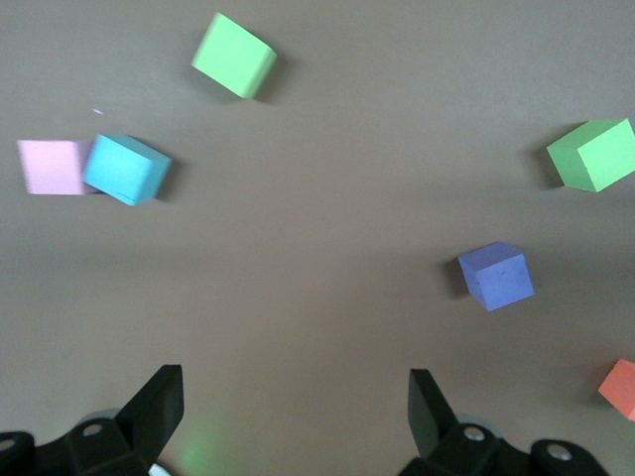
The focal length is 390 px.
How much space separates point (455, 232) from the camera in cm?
52.0

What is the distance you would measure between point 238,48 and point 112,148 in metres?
0.177

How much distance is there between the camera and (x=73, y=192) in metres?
0.433

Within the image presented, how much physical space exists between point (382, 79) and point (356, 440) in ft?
1.766

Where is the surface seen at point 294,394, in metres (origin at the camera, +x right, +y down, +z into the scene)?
(-0.040, 0.233, 0.588)

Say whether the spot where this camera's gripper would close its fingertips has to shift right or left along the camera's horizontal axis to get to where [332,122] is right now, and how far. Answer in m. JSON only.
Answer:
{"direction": "right", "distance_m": 0.026}

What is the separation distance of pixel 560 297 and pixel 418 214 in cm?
24.8

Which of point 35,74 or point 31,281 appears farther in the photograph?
point 31,281

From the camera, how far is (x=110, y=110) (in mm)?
466

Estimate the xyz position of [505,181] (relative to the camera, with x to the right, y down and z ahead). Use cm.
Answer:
(24.3, -7.9, 50.2)

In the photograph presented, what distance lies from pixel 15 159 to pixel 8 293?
0.190m

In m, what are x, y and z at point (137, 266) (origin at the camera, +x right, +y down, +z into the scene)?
(-0.251, 0.033, 0.524)

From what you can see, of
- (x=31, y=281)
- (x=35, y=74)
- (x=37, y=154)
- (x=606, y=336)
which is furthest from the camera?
(x=606, y=336)

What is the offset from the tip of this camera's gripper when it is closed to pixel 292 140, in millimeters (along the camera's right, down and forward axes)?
(-25, -190, 317)

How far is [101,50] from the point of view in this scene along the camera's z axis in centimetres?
44.7

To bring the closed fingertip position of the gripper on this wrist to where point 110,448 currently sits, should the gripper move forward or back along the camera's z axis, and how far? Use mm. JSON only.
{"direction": "back", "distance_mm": 67}

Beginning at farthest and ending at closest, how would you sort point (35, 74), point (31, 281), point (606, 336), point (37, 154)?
point (606, 336) → point (31, 281) → point (35, 74) → point (37, 154)

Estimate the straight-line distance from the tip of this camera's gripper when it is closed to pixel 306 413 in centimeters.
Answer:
48.0

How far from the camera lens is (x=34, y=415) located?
0.589 meters

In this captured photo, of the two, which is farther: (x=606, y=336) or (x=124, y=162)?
(x=606, y=336)

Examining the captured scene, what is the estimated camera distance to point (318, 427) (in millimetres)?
606

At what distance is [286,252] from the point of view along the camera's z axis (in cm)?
52.3

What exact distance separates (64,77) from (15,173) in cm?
14.0

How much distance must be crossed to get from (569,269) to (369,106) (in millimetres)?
362

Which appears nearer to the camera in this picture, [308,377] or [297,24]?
[297,24]

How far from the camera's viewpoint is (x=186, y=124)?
0.473 meters

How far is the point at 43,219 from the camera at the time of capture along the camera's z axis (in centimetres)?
50.3
